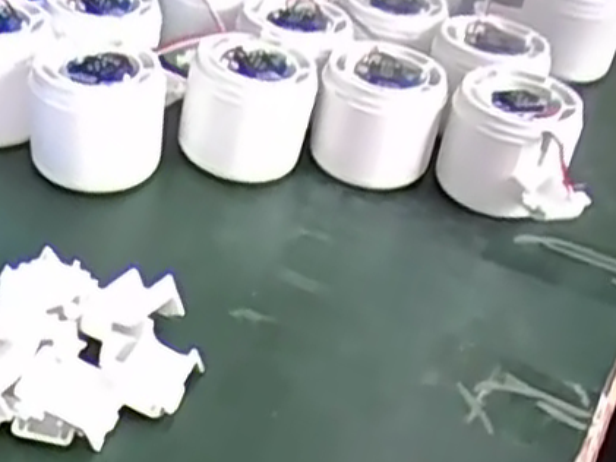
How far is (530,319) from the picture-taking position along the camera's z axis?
436mm

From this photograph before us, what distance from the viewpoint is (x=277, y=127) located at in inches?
18.39

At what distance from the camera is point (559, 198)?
1.525ft

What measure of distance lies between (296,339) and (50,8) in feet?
0.67

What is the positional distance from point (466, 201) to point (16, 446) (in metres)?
0.26

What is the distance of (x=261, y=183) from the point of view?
0.49 meters

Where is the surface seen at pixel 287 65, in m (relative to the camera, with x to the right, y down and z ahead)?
(-0.010, -0.075, 0.473)

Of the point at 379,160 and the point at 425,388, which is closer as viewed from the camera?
the point at 425,388

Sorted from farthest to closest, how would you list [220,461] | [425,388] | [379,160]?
1. [379,160]
2. [425,388]
3. [220,461]

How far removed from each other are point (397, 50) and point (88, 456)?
10.57 inches

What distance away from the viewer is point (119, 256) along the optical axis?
46.4 centimetres

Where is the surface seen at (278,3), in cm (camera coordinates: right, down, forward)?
(-1.5, -11.5, 52.8)

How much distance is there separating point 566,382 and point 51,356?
0.644 feet

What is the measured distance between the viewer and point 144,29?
1.573 feet

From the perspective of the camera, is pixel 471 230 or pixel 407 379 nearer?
pixel 407 379

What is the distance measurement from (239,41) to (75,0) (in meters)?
0.08

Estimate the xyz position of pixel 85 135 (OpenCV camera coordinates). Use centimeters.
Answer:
(-9.5, -4.1, 43.8)

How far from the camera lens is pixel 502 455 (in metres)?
0.36

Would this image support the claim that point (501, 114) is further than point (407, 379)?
Yes

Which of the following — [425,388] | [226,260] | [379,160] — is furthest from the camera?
[379,160]

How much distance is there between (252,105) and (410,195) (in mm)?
93

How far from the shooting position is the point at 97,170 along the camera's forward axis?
0.45 m

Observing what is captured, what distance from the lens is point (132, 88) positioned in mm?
438
